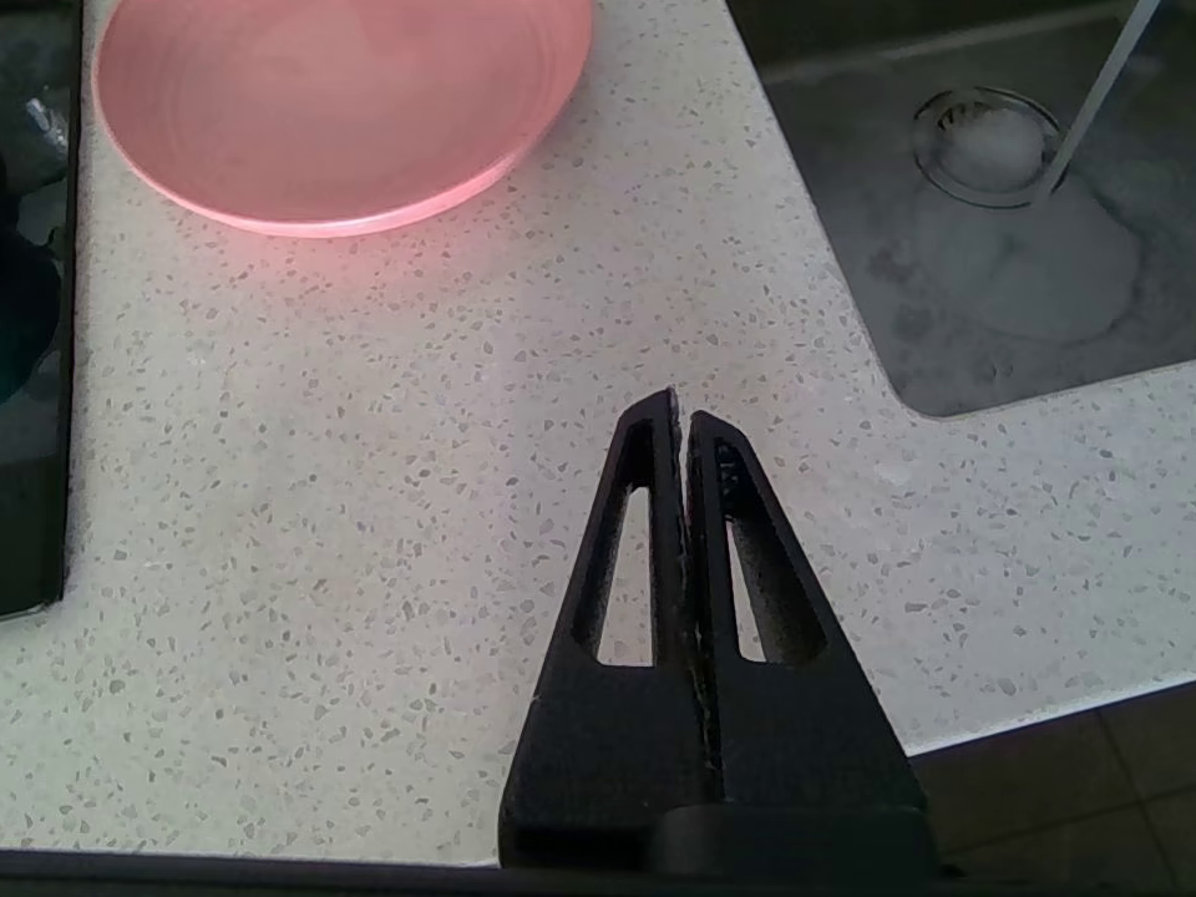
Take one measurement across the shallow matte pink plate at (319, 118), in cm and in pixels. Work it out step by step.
True span ~ 17.4 cm
Edges: (104, 118), (555, 118)
Span in the image = 555 - 104 = 451 px
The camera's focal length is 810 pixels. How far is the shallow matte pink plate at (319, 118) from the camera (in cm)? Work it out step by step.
Depth = focal length * true span / span in the image = 810 * 17.4 / 451 = 31.3 cm
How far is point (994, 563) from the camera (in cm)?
25.9
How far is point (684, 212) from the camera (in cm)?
31.5
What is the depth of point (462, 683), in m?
0.251
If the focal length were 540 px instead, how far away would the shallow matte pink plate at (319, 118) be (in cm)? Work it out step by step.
Depth = focal length * true span / span in the image = 540 * 17.4 / 451 = 20.8 cm
